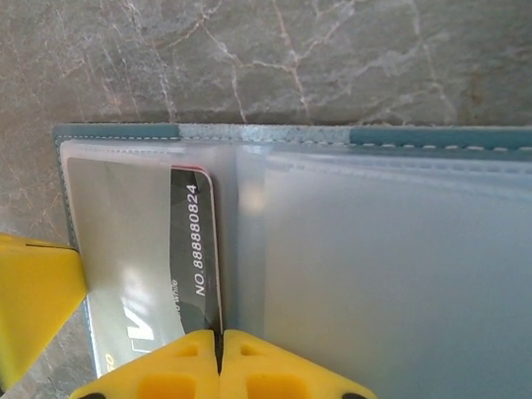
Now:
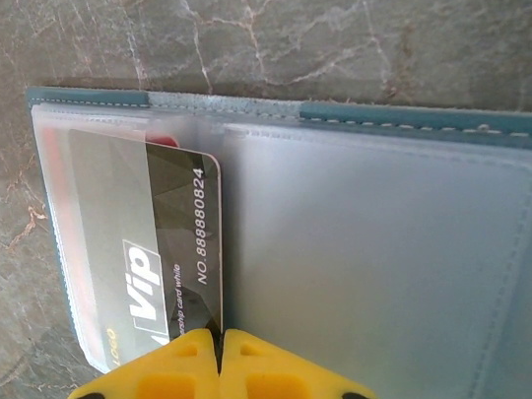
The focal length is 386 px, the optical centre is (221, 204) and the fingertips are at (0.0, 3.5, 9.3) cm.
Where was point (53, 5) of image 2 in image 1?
[82, 47]
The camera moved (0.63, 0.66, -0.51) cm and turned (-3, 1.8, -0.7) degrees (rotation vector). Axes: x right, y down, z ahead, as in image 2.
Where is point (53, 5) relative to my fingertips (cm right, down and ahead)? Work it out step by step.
Same point in image 1: (82, 47)
Lens distortion: small
Corrected for the turn = (82, 47) rotated by (3, -1.8, 0.7) degrees = (67, 19)
Shift in x = 67 - 53 = 14 px
Pixels from centre = 67 - 221 = -154 px
Depth = (focal length * move right - pixels from centre * move ahead) / shift = (386 * 0.63 - (-154) * (-0.51)) / 14 = (243.18 - 78.54) / 14 = 164.64 / 14 = 11.8 cm
Right of the camera = (x - centre x) * depth / focal length = (53 - 221) * 11.8 / 386 = -5.1 cm
Down from the camera = (y - centre y) * depth / focal length = (5 - 204) * 11.8 / 386 = -6.1 cm
From the fingertips = (right, down, depth) - fingertips = (-5.1, -6.1, 11.8) - (0.0, 3.5, 9.3) = (-5.1, -9.6, 2.5) cm
Is that point where the fingertips would close? no
